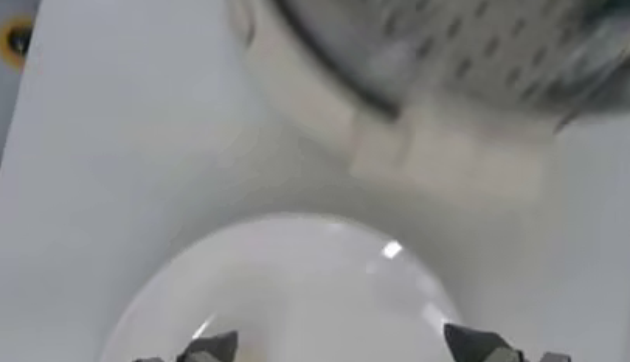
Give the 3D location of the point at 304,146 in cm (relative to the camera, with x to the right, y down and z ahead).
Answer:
(-0.8, -2.8, 43.8)

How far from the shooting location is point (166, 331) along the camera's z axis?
38.9 cm

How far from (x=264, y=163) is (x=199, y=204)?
0.063 meters

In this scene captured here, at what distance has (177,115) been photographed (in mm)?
416

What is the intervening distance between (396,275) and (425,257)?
0.036m

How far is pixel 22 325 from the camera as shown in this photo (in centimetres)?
37.0

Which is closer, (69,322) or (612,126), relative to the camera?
(69,322)

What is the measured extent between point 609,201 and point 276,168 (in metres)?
0.339

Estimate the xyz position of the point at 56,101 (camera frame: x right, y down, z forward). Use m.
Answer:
(-0.197, -0.060, 0.396)

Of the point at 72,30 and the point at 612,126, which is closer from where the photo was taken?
the point at 72,30

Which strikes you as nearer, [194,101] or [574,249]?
[194,101]

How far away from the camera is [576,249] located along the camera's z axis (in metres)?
0.495

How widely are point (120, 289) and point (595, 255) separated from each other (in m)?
0.443

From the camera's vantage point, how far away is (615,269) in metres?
0.505

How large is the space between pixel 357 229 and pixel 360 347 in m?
0.101

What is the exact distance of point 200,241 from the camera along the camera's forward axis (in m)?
0.402

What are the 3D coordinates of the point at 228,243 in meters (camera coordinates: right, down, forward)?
(-0.069, 0.050, 0.407)

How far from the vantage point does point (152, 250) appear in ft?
1.307

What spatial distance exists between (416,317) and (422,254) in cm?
5.6

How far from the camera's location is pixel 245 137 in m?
0.427

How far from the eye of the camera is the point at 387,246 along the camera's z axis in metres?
0.436
